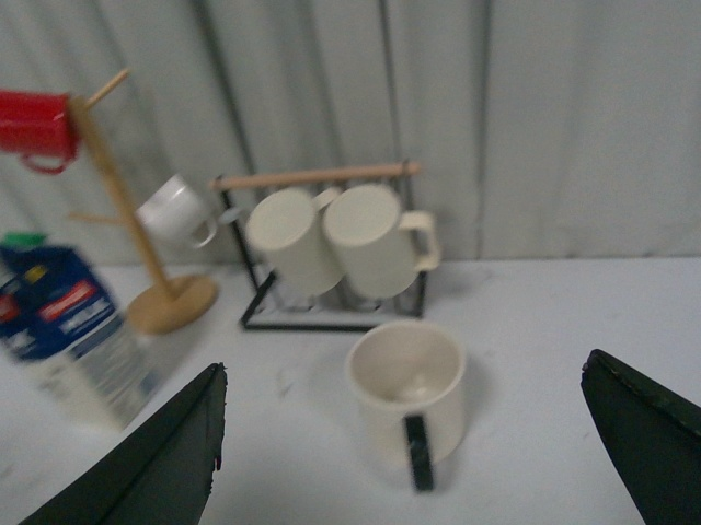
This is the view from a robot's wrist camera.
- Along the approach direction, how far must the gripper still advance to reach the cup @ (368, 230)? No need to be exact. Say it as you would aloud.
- Twenty-nine centimetres
